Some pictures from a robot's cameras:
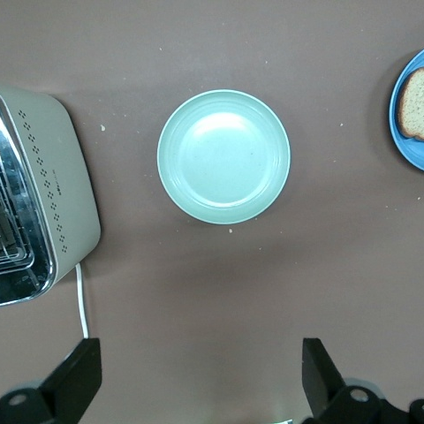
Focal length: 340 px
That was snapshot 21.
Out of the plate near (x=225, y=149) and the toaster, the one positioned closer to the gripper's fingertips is the toaster.
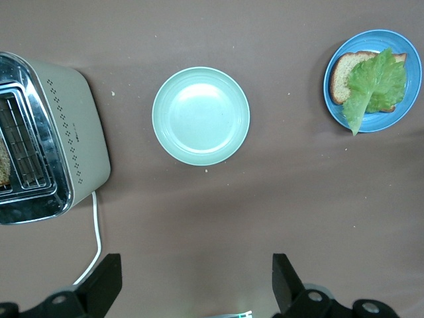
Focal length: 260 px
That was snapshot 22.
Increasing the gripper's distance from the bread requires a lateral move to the right.
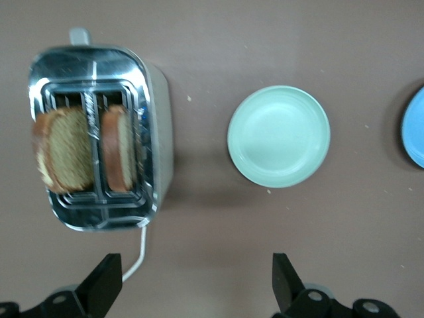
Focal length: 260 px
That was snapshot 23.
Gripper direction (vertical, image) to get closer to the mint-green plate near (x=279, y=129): up.
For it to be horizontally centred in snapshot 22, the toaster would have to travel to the right.
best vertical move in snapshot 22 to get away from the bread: down
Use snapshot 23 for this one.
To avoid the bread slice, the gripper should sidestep right.
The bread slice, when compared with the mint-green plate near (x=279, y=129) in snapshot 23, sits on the left.
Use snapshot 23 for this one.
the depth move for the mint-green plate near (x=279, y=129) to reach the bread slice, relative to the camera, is closer
